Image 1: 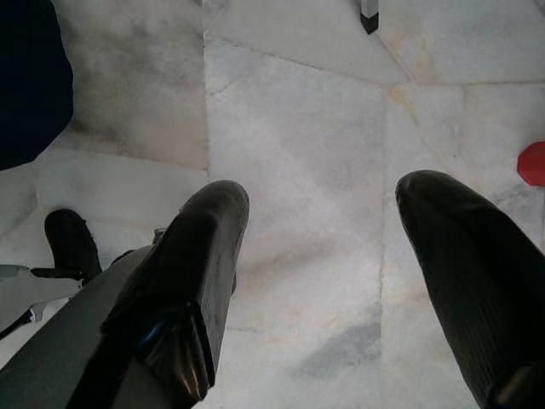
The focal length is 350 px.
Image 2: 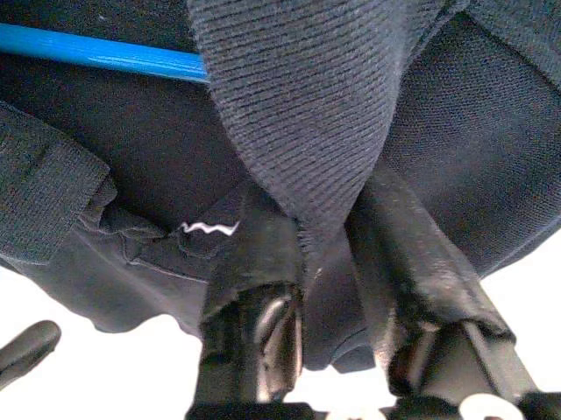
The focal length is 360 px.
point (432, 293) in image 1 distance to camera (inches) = 3.3
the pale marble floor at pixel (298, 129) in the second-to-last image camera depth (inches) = 23.8
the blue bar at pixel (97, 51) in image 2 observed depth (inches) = 3.8
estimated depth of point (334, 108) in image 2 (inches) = 2.4
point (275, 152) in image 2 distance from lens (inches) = 2.5
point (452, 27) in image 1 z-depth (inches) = 23.6
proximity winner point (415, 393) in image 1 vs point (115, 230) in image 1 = point (115, 230) in image 1
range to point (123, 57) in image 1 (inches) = 22.6
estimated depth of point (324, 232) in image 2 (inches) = 2.7
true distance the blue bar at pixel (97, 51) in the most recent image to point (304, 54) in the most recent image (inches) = 2.7
